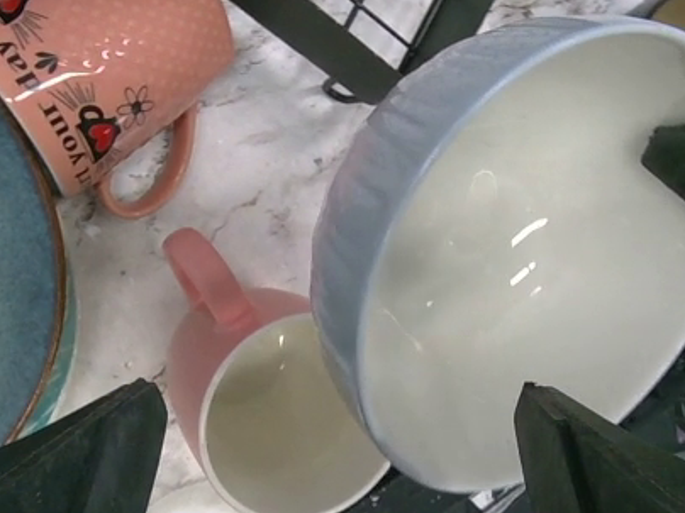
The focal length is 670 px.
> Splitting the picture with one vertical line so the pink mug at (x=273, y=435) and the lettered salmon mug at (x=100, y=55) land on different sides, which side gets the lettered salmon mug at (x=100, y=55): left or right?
left
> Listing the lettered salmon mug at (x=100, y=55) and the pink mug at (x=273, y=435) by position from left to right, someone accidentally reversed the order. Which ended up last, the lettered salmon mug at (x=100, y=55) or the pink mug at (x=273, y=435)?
the lettered salmon mug
